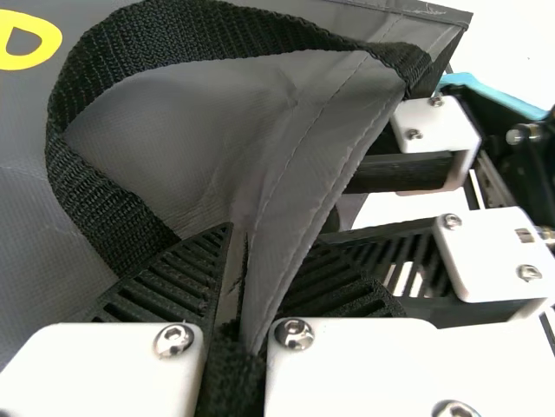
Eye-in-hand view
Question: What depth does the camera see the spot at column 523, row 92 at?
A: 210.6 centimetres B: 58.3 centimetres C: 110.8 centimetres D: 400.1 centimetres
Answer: B

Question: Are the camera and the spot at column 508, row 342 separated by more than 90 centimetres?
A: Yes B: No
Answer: B

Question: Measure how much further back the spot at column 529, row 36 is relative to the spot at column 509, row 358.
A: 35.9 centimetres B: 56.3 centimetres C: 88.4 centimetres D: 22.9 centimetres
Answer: D

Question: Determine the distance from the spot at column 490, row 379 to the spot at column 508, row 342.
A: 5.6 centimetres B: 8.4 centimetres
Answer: A

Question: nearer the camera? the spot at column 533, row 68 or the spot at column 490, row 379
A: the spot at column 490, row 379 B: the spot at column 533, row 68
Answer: A

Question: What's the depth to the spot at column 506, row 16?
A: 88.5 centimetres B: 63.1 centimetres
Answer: B

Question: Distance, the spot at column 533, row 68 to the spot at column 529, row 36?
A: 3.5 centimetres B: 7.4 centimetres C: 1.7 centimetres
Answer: B

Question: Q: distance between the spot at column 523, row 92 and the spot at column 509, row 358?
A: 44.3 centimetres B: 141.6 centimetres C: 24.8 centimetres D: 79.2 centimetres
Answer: A

